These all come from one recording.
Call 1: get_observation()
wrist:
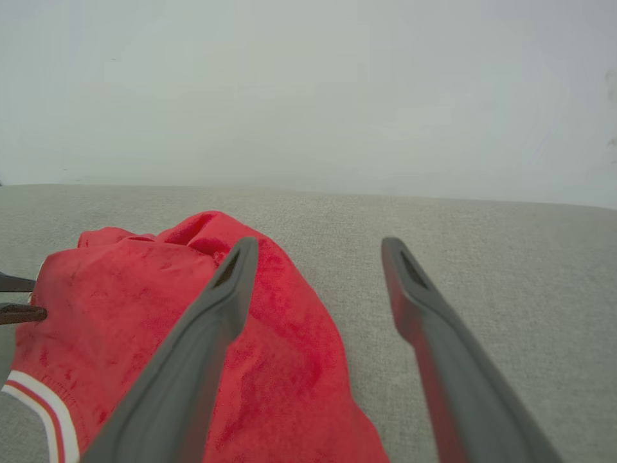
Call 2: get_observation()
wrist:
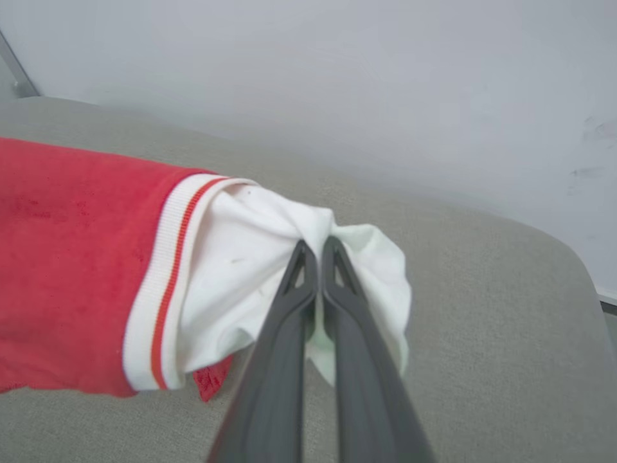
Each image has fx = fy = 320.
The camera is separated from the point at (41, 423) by 28 centimeters.
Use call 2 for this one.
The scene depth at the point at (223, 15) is 56 centimeters.
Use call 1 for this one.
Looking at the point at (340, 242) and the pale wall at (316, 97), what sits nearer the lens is the point at (340, 242).
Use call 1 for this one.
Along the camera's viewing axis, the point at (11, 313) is 22 centimeters out.
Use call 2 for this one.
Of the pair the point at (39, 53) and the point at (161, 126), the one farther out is the point at (39, 53).
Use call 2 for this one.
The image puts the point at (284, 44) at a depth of 56 centimeters.
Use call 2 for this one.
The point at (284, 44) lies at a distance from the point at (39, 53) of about 71 centimeters.
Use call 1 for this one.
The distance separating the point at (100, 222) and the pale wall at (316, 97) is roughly 37 centimeters.
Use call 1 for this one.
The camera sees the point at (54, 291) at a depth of 22 centimeters.
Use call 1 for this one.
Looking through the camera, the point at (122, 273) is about 20 centimeters away.
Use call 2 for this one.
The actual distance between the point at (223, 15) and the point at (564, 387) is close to 75 centimeters.
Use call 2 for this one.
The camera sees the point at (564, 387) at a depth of 32 centimeters.
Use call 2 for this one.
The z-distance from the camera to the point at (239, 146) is 53 centimeters.
